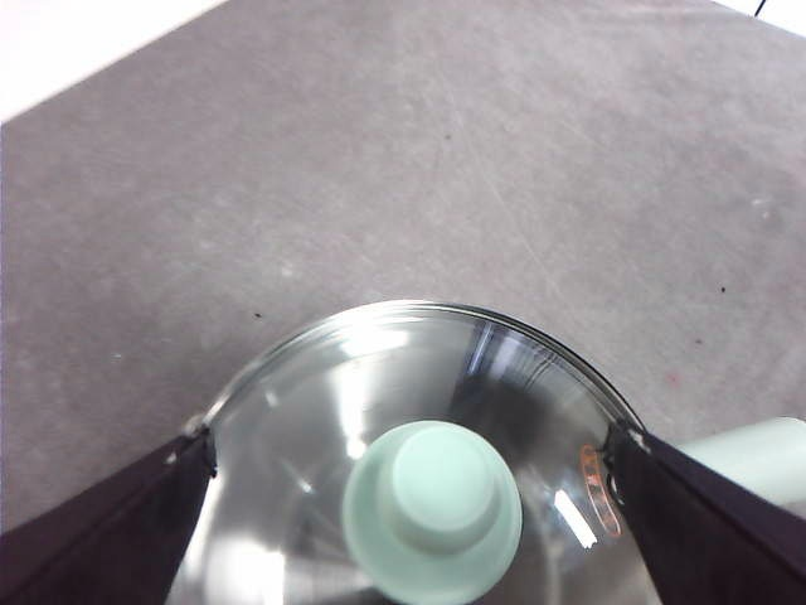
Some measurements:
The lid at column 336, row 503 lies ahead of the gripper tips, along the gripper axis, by 3.5 cm.
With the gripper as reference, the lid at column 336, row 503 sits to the left.
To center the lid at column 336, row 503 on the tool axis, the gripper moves 2.4 cm to the left and 4.5 cm down.
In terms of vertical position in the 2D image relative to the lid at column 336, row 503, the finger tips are further up.
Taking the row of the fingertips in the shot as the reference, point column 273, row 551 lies below it.
